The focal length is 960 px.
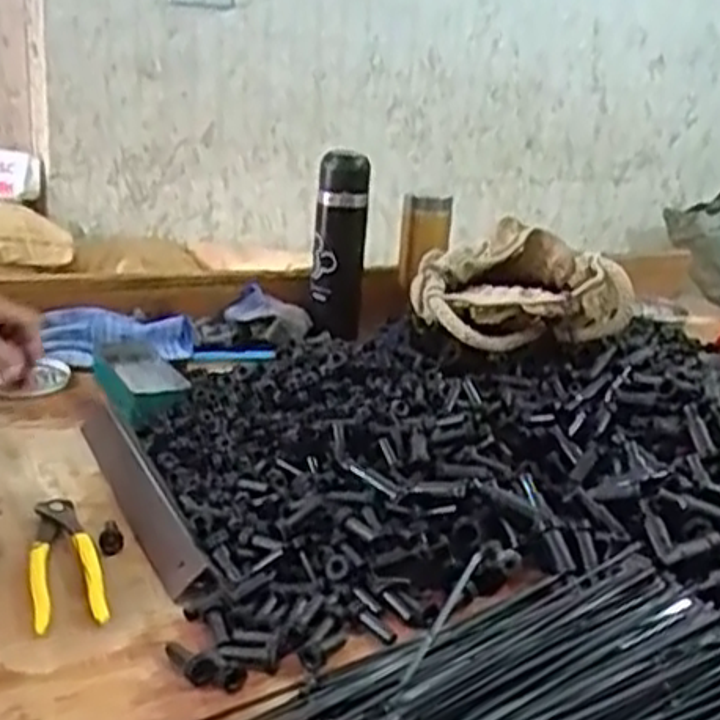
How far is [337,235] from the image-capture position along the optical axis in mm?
1183

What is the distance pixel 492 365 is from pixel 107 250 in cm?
183.7

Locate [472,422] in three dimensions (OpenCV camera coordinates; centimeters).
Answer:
(10.3, 5.7, 88.1)

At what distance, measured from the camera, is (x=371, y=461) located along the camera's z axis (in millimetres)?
829

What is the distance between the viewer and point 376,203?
292.2cm

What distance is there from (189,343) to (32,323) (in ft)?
0.82

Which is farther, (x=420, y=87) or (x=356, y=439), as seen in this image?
(x=420, y=87)

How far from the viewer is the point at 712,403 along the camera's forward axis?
35.33 inches

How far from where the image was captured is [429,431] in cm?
86.3

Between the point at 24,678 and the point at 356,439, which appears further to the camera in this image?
the point at 356,439

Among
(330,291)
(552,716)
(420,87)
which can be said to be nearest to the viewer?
(552,716)

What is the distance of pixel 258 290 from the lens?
1.19 metres

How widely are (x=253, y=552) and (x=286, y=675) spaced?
12.3cm

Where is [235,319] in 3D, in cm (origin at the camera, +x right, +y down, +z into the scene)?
(-15.2, -4.9, 117.1)

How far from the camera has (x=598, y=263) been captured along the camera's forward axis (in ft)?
3.45

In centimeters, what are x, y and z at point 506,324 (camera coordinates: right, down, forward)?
(16.4, -3.9, 107.7)

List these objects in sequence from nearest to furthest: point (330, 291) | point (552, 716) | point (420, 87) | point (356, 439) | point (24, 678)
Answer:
point (552, 716), point (24, 678), point (356, 439), point (330, 291), point (420, 87)

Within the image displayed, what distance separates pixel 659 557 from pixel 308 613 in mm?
254

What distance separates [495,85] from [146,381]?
2106 millimetres

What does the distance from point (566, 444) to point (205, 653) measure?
1.385 ft

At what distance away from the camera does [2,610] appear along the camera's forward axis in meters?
0.64

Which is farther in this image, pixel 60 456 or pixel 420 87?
pixel 420 87

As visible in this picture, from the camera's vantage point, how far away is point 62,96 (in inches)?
100.68
